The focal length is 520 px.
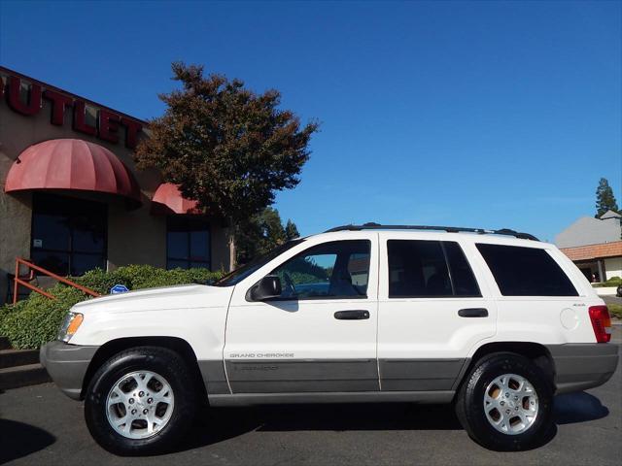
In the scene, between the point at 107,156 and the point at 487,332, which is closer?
the point at 487,332

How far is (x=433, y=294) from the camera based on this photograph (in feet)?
15.2

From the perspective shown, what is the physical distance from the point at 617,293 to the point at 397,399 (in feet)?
119

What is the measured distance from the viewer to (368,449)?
173 inches

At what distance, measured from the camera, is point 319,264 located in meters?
4.82

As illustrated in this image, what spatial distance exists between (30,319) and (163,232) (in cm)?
700

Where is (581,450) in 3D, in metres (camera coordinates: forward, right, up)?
(4.50, 2.35, -1.89)

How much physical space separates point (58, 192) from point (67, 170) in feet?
4.34

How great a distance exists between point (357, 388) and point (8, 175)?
991cm

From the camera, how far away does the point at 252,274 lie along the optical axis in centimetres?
454

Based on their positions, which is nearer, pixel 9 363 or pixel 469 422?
pixel 469 422

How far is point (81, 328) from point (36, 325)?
413 centimetres

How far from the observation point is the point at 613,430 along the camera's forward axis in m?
5.15

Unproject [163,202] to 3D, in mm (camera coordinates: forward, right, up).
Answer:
(13781, -3908, 813)

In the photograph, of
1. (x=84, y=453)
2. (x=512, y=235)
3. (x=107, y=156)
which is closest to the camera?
(x=84, y=453)

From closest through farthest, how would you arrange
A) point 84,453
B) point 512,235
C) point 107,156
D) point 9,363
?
1. point 84,453
2. point 512,235
3. point 9,363
4. point 107,156

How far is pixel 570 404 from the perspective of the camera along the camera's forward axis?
627 centimetres

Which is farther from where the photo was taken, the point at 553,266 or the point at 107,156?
the point at 107,156

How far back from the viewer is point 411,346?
175 inches

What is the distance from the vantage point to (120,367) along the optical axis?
13.9ft

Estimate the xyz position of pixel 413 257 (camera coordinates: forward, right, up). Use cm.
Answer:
(478, 94, -23)

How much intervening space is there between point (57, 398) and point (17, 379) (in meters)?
0.93

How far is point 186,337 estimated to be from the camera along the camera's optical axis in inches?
169
